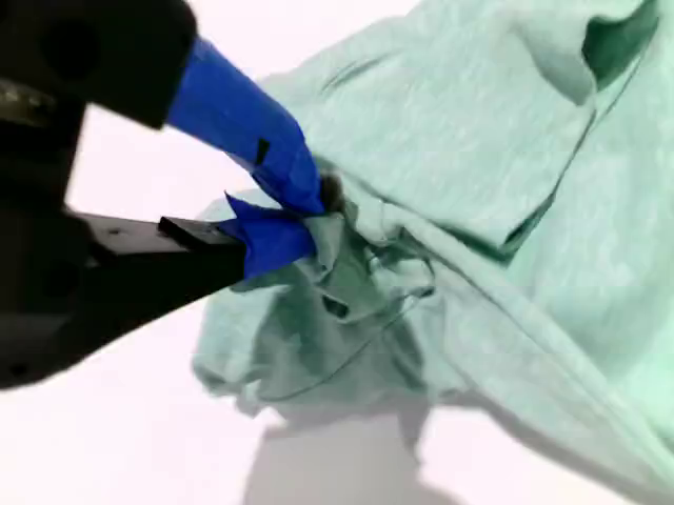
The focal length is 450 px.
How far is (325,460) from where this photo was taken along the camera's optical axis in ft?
0.433

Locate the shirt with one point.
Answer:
(495, 158)

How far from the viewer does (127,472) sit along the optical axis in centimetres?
18.7

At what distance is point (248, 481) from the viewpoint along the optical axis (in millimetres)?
148

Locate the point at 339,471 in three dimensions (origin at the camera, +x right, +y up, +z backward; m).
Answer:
(-0.006, -0.070, -0.128)

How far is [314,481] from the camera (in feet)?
0.433

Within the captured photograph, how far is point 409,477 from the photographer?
115 millimetres

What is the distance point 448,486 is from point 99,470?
167 millimetres

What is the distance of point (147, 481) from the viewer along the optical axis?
177mm

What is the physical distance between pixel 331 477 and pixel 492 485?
0.157ft

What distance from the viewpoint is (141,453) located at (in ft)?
0.606

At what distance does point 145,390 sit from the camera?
196 mm

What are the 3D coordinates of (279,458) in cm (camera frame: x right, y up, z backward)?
(-2.5, -7.3, -14.2)

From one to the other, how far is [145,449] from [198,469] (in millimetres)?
36
